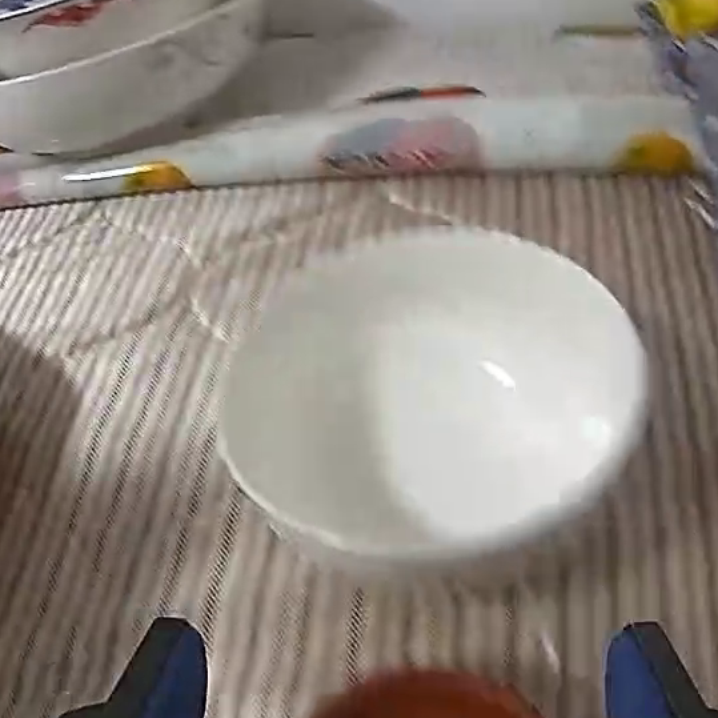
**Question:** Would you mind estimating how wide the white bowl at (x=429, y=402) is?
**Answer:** Just about 12.0 centimeters.

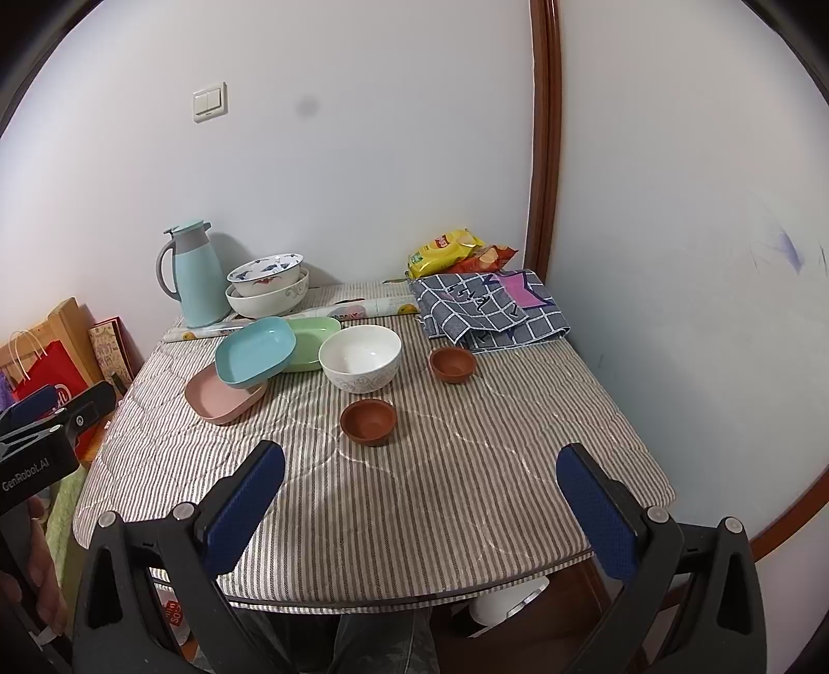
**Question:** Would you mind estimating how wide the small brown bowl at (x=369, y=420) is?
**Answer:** Just about 6.8 centimeters.

